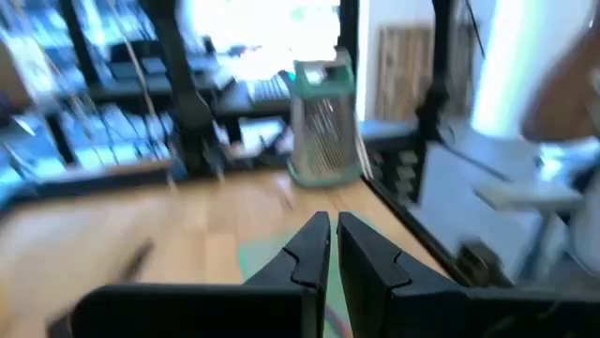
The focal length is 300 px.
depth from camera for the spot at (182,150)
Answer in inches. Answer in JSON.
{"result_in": 26.4}
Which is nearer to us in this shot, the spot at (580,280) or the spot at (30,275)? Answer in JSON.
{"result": "spot at (30,275)"}
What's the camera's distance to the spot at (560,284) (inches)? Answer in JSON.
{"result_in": 24.0}
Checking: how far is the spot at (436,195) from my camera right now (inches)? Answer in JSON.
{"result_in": 88.5}
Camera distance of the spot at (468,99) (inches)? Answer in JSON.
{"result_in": 141.1}
